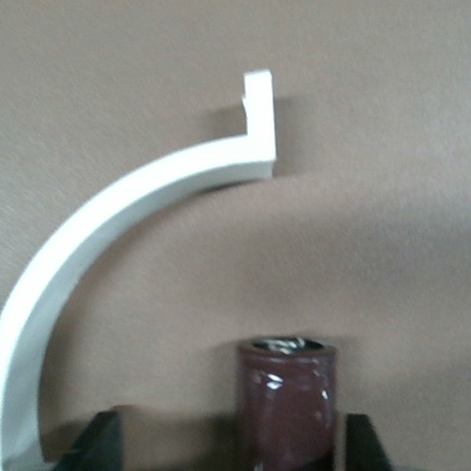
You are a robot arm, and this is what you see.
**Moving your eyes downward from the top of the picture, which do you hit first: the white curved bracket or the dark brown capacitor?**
the white curved bracket

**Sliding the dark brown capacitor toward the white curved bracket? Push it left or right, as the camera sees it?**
left

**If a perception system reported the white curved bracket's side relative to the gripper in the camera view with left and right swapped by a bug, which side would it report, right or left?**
right

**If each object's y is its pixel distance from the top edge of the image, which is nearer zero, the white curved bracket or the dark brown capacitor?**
the white curved bracket

